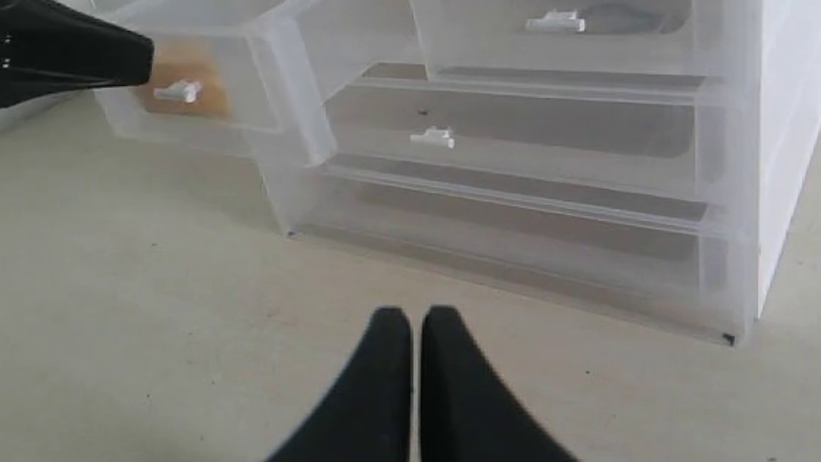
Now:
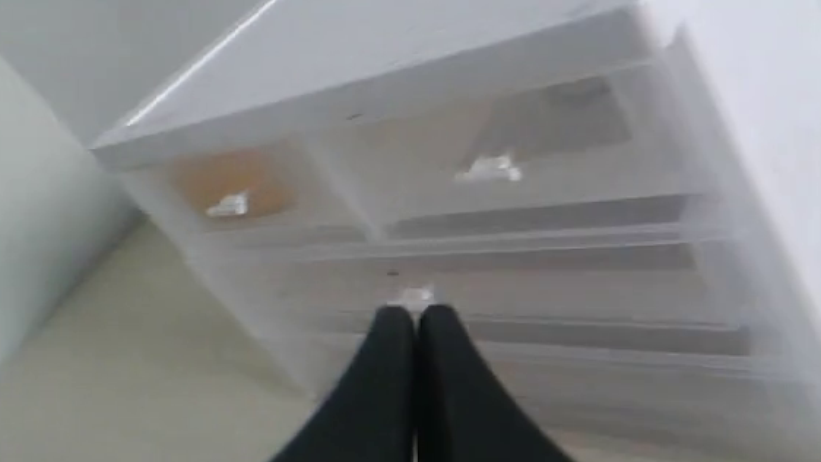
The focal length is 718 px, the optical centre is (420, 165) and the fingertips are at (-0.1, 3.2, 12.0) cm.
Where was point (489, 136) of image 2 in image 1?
out of view
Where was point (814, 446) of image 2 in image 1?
[717, 317]
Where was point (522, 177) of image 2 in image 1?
[585, 29]
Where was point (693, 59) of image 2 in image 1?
out of view
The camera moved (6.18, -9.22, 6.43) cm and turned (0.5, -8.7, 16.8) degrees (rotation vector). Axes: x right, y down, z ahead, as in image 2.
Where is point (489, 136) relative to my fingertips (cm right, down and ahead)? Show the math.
Match in image 1: out of view, so can't triangulate
Depth by eye: about 28.4 cm
Right of the camera = (x - centre x) * depth / focal length = (489 - 420) * 28.4 / 718 = 2.7 cm
Down from the camera = (y - centre y) * depth / focal length = (136 - 165) * 28.4 / 718 = -1.1 cm
Offset = (right, down, depth) - fingertips = (2.7, -1.1, 28.4) - (-0.1, 3.2, 12.0) = (2.8, -4.3, 16.4) cm
Is that point where the fingertips would close? no
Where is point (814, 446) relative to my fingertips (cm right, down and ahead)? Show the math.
Match in image 1: (717, 317)
Lens distortion: small
With the camera's turn undone = (717, 317) rotated by (-0.5, 8.7, -16.8) degrees = (890, 219)
Shift in y = 219 - 446 = -227 px
Pixels from centre = 219 - 165 = 54 px
Depth = (focal length * move down - pixels from centre * move ahead) / shift = (718 * (-9.22) - 54 * 6.43) / (-227) = (-6619.96 - 347.22) / (-227) = -6967.18 / (-227) = 30.7 cm
Right of the camera: about 16.6 cm
Down from the camera: about 11.9 cm
Offset = (right, down, depth) - fingertips = (16.6, 11.9, 30.7) - (-0.1, 3.2, 12.0) = (16.7, 8.7, 18.7) cm
Is that point where the fingertips would close? no
